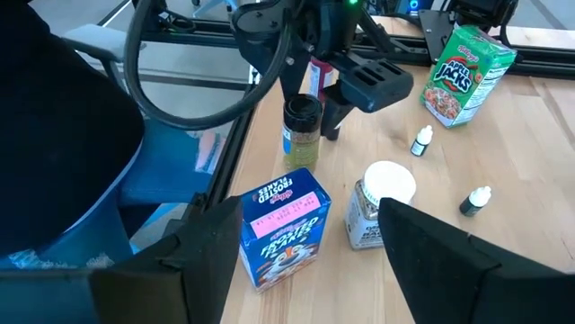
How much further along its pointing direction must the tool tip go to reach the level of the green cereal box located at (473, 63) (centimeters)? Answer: 30.4
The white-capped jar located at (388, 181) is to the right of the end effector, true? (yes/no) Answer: yes
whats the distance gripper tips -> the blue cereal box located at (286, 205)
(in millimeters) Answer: 109
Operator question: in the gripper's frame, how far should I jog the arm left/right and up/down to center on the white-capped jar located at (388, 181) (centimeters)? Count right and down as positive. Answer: [7.9, 5.0]
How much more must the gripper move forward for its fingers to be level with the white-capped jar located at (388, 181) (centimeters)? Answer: 13.7
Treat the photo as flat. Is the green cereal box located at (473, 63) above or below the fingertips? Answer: above
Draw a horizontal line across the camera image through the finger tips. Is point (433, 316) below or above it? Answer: below
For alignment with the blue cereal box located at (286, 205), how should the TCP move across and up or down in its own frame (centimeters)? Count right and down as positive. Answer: [-1.0, 5.1]
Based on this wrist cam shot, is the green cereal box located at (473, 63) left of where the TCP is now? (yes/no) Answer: no
